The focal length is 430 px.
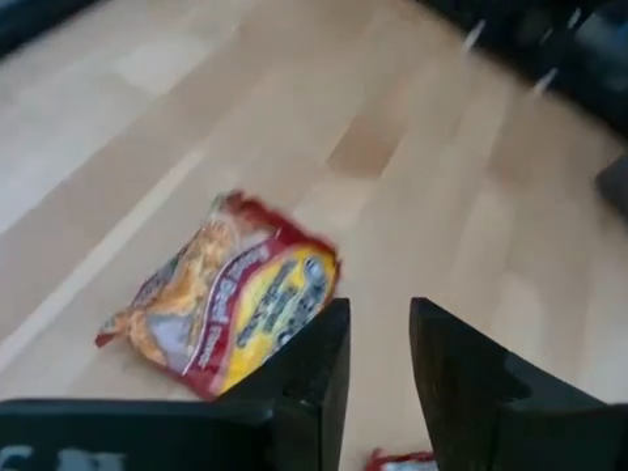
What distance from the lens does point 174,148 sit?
33.6cm

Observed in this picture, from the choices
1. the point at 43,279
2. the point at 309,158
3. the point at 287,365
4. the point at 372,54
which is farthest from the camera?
the point at 372,54

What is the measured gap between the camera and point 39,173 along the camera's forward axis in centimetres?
29.7

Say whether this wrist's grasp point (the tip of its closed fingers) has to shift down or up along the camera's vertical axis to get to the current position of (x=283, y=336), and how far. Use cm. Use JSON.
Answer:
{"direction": "down", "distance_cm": 4.3}

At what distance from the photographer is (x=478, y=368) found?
0.218 ft

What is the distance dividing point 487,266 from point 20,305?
0.35m

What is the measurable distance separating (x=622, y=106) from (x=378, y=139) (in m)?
0.35

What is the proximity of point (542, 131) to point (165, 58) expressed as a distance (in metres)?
0.42

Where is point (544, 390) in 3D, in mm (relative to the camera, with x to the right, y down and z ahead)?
(33, 22, 59)

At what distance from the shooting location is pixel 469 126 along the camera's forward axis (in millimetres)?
455

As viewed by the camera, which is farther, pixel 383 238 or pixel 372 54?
pixel 372 54

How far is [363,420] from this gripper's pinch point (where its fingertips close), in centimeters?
20.3

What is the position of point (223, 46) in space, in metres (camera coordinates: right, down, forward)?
(-0.084, -0.176, 0.400)

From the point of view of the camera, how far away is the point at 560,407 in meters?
0.05

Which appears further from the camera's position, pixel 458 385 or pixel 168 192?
pixel 168 192

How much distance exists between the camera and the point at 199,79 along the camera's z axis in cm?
37.5

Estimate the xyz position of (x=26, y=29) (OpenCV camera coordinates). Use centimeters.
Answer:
(-21.9, -15.7, 33.5)

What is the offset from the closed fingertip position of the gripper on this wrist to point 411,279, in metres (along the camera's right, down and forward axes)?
(0.064, 0.016, 0.236)

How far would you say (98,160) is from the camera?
1.027 feet

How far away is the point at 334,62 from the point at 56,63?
0.24 meters

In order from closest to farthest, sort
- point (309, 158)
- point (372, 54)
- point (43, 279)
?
point (43, 279), point (309, 158), point (372, 54)

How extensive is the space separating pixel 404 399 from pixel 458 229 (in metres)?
0.17

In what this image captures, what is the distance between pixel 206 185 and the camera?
33.0 cm

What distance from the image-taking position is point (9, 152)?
0.976ft

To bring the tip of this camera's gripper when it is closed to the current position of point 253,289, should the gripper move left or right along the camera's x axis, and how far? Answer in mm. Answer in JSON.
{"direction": "left", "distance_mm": 54}

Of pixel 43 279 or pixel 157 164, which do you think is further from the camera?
pixel 157 164

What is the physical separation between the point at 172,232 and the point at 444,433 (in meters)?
0.26
